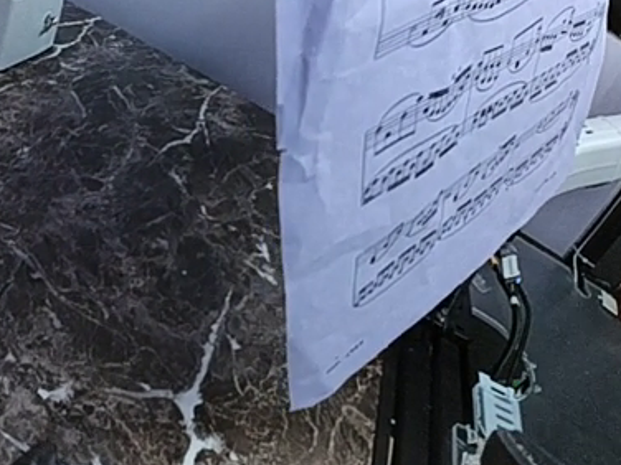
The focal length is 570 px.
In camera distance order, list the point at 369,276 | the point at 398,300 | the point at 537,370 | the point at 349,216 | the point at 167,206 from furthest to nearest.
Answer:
1. the point at 537,370
2. the point at 167,206
3. the point at 398,300
4. the point at 369,276
5. the point at 349,216

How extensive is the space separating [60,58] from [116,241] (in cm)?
25.1

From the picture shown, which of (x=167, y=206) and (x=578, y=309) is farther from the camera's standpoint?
(x=578, y=309)

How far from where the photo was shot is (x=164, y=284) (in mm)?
343

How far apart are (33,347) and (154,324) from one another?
0.245 ft

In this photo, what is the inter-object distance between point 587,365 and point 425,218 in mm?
454

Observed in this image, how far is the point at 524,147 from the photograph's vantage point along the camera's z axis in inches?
8.56

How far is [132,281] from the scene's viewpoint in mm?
332

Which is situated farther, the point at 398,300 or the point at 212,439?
the point at 212,439

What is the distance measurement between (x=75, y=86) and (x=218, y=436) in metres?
0.342

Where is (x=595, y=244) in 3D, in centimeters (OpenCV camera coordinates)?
(39.4, 2.5, 71.9)

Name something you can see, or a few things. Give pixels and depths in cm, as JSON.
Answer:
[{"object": "page", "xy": [448, 55], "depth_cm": 14.4}]

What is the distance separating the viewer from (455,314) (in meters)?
0.469

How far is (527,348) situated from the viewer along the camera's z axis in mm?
504

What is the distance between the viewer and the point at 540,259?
27.67 inches

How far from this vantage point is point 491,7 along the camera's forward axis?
14.6 cm

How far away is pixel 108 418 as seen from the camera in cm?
25.2

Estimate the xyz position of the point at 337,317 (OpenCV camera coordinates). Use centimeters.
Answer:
(0.9, 2.8, 18.3)
